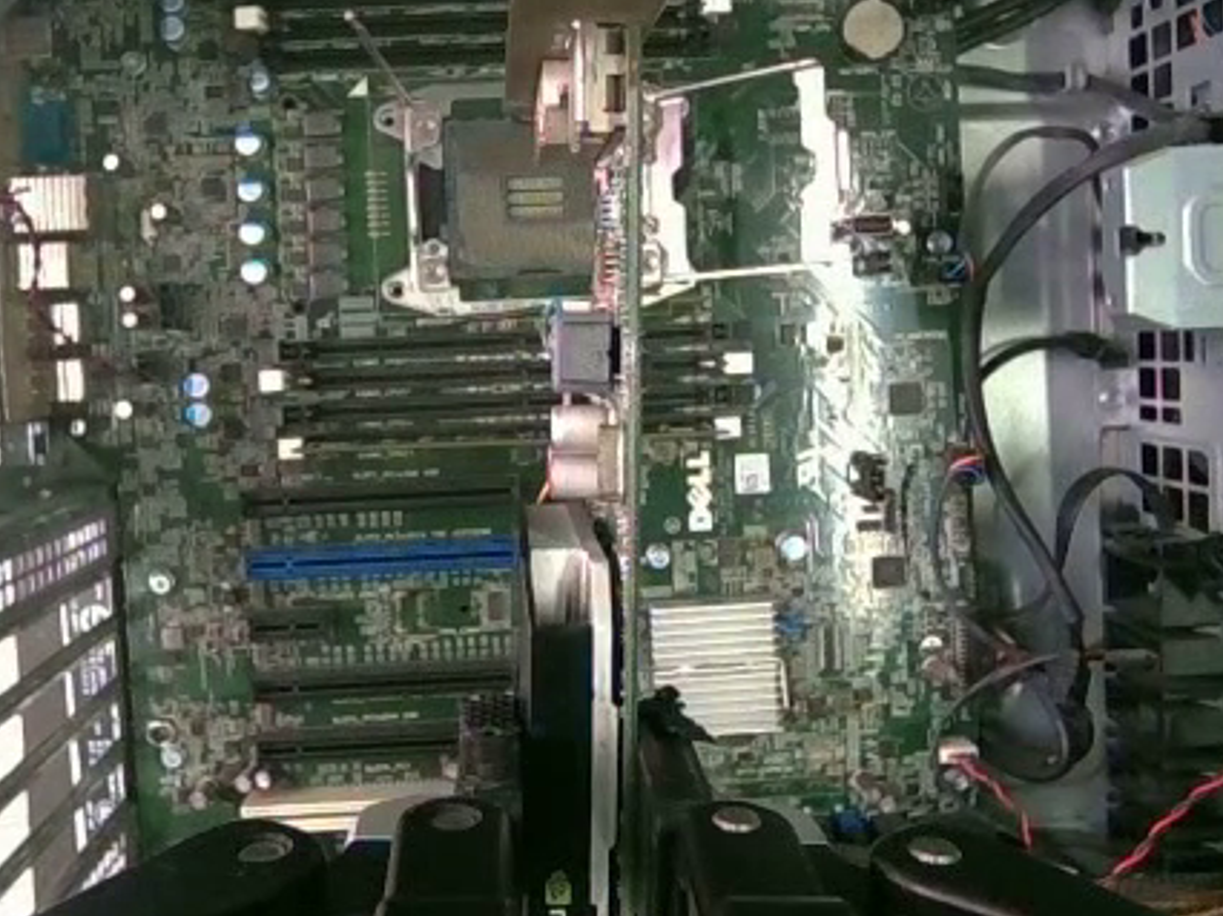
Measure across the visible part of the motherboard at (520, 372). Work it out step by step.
True span ≈ 29.0 cm
Opposite edges: (65, 394), (952, 352)
Span in pixels = √((952 − 65)² + (394 − 352)²) = 888 px
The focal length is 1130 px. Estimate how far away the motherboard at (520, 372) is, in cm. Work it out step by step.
Depth = focal length × true span ÷ span in pixels = 1130 × 29.0 ÷ 888 = 36.9 cm
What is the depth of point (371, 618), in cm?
37.5
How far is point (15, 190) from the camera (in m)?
0.337
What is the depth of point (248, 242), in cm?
36.1
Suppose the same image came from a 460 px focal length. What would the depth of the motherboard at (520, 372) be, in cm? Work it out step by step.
Depth = focal length × true span ÷ span in pixels = 460 × 29.0 ÷ 888 = 15.0 cm
